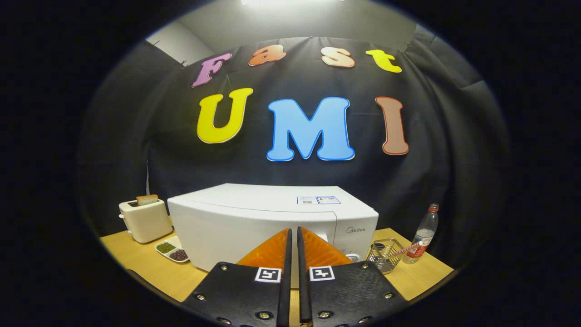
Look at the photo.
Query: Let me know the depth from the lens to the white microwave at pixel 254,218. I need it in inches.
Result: 7.6
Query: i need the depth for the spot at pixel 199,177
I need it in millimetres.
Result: 596
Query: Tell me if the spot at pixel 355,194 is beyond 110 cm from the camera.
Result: No
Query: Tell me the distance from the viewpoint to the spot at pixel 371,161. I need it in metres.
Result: 0.513
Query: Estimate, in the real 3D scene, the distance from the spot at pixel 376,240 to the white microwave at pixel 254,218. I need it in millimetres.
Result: 374
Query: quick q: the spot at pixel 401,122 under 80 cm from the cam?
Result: Yes
